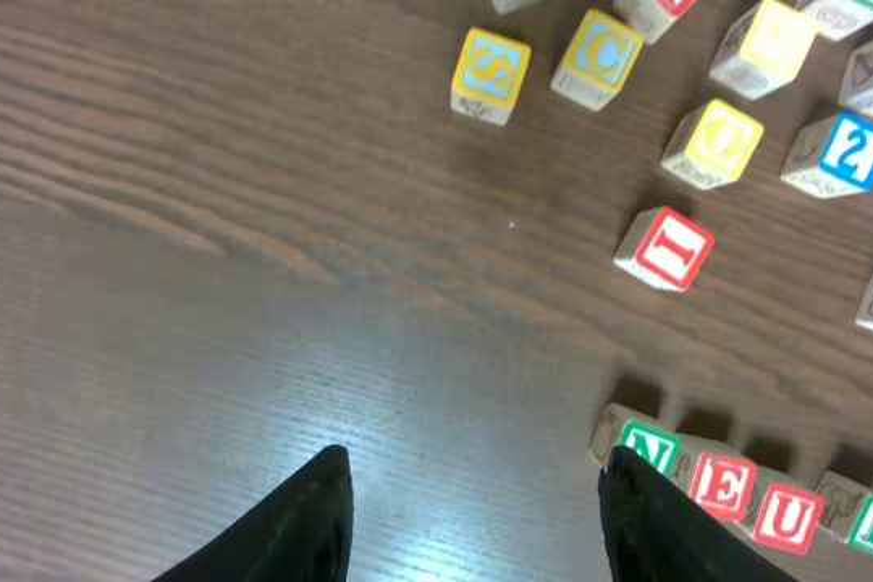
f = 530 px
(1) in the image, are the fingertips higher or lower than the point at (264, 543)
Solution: higher
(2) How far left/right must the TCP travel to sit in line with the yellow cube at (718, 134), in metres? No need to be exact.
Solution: 0.12 to the right
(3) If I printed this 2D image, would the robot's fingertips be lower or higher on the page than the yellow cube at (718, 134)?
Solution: lower
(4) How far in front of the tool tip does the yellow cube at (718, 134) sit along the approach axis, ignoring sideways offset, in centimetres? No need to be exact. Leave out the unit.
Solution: 18
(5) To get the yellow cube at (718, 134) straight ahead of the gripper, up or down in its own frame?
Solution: up
